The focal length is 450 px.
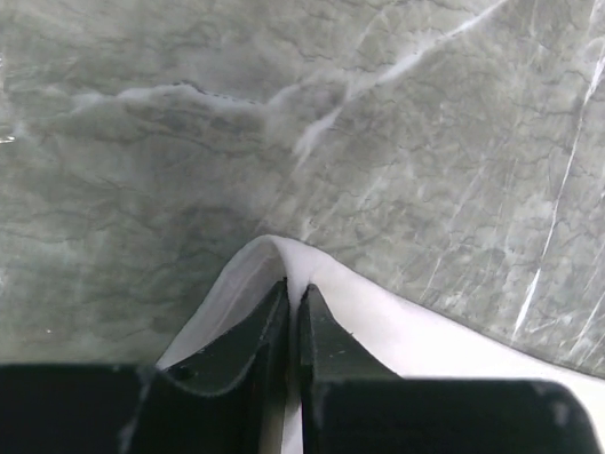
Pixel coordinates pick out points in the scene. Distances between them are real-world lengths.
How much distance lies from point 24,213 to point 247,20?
79 millimetres

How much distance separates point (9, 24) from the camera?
105 millimetres

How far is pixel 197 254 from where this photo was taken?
0.451ft

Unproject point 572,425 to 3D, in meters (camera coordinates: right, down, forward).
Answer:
(0.020, 0.015, 0.032)

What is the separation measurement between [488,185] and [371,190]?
5.9 cm

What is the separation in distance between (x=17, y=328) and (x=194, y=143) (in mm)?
70

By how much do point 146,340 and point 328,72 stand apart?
10.0 cm

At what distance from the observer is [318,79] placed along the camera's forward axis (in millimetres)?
141

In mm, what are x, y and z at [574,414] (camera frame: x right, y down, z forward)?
(21, 14, 33)

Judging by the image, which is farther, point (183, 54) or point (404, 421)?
point (183, 54)

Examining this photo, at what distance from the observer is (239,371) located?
2.99 inches

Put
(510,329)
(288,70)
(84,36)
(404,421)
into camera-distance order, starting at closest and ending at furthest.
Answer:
(404,421)
(84,36)
(288,70)
(510,329)

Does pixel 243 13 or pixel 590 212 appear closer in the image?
pixel 243 13

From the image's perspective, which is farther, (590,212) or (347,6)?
(590,212)

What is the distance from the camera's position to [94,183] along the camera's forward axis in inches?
4.75

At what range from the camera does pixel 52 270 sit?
0.121 metres

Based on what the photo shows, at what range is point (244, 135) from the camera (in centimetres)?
13.5

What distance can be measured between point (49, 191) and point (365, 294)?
0.109 m

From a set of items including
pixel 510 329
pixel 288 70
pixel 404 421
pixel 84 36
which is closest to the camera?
pixel 404 421

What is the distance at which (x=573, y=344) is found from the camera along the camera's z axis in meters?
0.243

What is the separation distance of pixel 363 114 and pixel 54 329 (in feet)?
0.375

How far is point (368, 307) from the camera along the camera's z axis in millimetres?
172

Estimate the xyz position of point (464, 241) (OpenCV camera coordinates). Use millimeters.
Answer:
(68, 6, 186)
